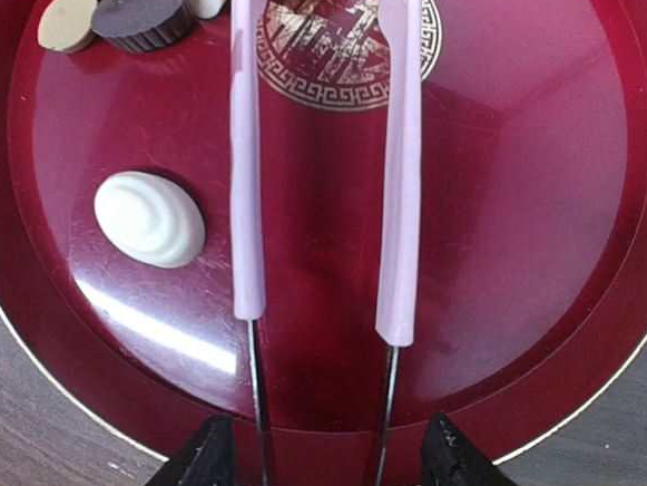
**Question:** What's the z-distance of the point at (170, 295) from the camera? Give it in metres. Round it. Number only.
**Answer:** 0.12

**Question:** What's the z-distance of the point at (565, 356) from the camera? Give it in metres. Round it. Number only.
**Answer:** 0.11

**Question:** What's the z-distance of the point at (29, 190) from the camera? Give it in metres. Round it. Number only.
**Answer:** 0.11

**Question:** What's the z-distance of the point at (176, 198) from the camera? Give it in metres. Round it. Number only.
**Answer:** 0.11

